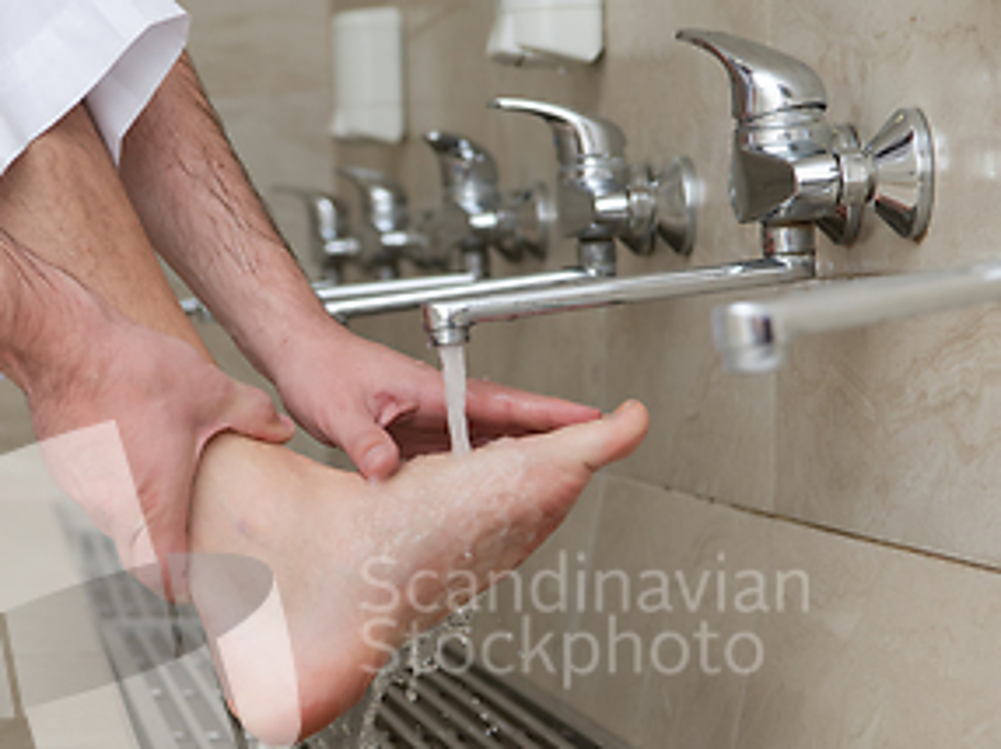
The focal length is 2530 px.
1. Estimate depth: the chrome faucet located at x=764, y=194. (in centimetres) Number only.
121.1
